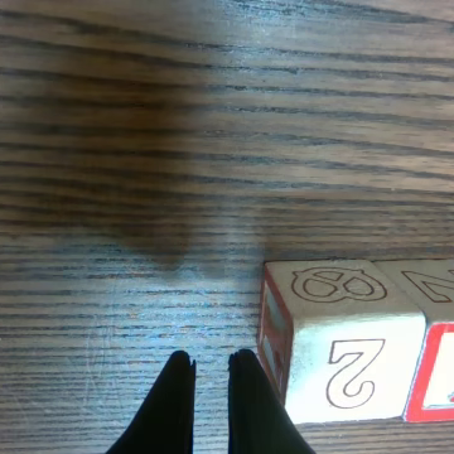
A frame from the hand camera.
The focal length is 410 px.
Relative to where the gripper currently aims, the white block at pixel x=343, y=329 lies 1.2 inches right and 0.5 inches up.
